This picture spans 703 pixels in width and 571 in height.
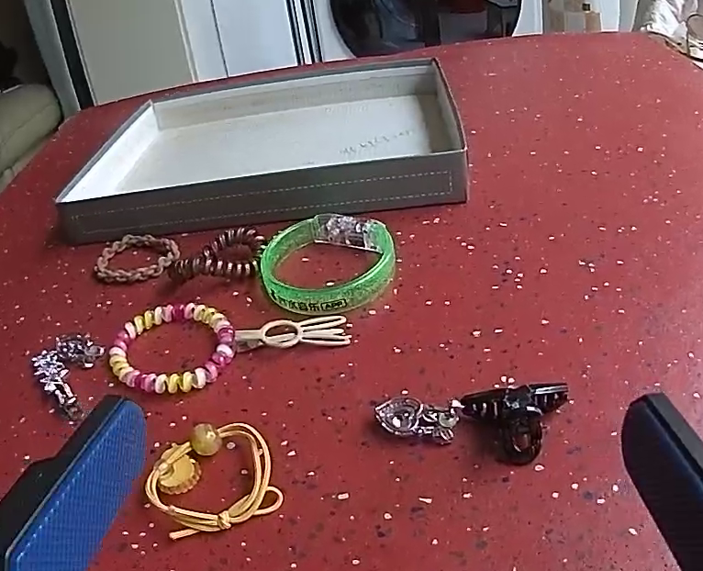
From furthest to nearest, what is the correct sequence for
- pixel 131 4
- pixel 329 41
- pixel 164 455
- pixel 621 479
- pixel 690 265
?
pixel 329 41
pixel 131 4
pixel 690 265
pixel 164 455
pixel 621 479

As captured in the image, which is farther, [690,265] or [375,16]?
[375,16]

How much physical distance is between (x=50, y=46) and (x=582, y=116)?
46.41 inches

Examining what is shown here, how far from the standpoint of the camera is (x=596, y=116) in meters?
0.433

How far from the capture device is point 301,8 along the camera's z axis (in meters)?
1.137

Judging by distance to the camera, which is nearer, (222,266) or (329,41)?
(222,266)

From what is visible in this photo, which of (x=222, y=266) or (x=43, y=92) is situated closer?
(x=222, y=266)

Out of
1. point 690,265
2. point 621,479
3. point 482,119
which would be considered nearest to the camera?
point 621,479

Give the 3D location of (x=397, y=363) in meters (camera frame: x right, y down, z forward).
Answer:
(0.021, 0.036, 0.256)

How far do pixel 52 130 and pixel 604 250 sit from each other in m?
1.265

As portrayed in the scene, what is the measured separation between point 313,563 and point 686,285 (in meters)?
0.226

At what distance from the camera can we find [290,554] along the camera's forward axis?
0.188 meters

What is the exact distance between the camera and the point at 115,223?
0.371m

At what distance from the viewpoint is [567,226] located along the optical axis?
31.6 cm

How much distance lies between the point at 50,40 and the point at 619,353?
51.76 inches

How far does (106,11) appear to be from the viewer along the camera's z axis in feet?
3.410

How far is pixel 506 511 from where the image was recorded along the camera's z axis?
18.8 cm

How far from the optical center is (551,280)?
282 millimetres

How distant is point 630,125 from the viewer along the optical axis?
410 mm

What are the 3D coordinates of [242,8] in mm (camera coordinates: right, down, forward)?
(-295, -719, 1338)

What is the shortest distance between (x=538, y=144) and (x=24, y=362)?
0.386 metres

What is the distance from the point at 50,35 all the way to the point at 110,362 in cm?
114.9

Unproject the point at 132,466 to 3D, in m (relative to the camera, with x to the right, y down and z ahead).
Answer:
(-0.045, 0.038, 0.106)
